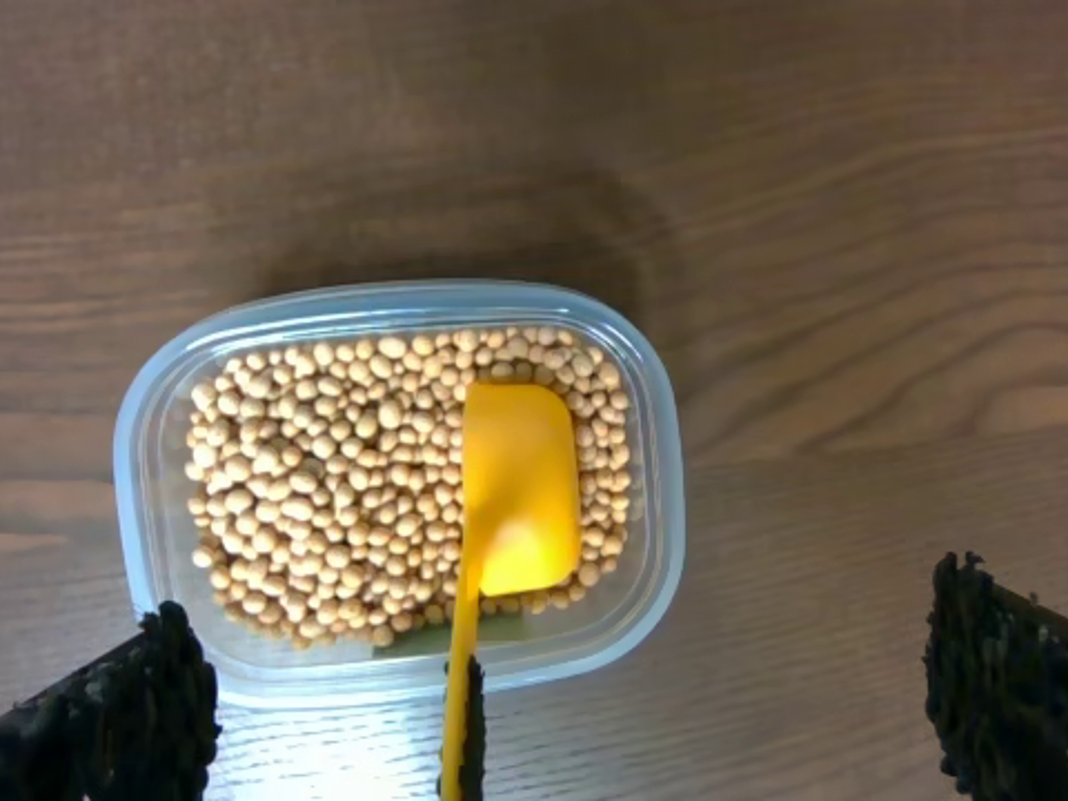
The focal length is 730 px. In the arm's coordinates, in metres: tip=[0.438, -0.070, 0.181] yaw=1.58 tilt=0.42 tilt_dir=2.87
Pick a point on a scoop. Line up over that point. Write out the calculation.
Scoop: pixel (517, 446)
Where the gripper would land: (494, 508)
Error right in the picture ~ 0.007 m
Error up in the picture ~ 0.018 m
Picture right, in the arm's axes = (cos(yaw), sin(yaw)) = (cos(1.58), sin(1.58)) = (-0.009, 1.000)
Picture up, in the arm's axes = (-sin(yaw), cos(yaw)) = (-1.000, -0.009)
Move = error right * picture right + error up * picture up = 0.007 * (-0.009, 1.000) + 0.018 * (-1.000, -0.009) = (-0.018, 0.007) m
Goal = tip + move = (0.438, -0.070) + (-0.018, 0.007) = (0.420, -0.063) m
Length of the move = sqrt((-0.018)**2 + 0.007**2) = 0.019 m
Lined up to begin with (within 0.02 m)? 0.019 < 0.02, so yes
